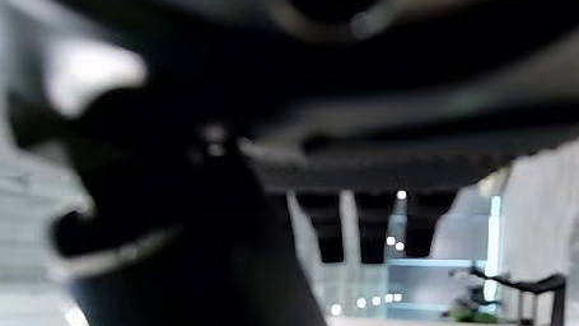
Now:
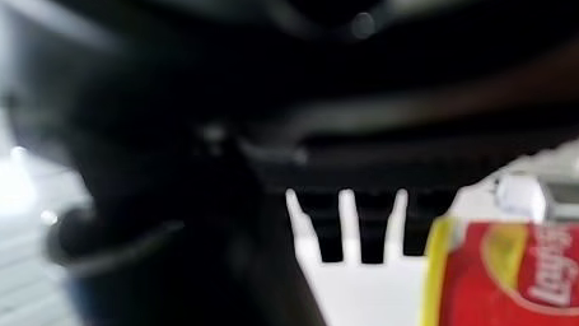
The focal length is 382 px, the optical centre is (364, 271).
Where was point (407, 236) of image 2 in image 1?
on the gripper
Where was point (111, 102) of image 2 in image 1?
on the gripper
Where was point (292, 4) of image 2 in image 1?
on the gripper
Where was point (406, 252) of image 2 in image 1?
on the gripper
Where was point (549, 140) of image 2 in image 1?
on the gripper
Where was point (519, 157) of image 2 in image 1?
on the gripper
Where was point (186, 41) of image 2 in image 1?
on the gripper
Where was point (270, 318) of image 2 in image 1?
on the gripper
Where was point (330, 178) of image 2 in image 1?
on the gripper
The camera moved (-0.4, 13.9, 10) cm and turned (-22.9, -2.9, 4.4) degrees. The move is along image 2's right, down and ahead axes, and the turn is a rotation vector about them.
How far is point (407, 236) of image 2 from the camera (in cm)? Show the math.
In image 1: it moves with the camera, so can't triangulate
Estimated depth ≈ 16.6 cm
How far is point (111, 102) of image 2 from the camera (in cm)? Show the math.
In image 1: it moves with the camera, so can't triangulate
Estimated depth ≈ 4.6 cm
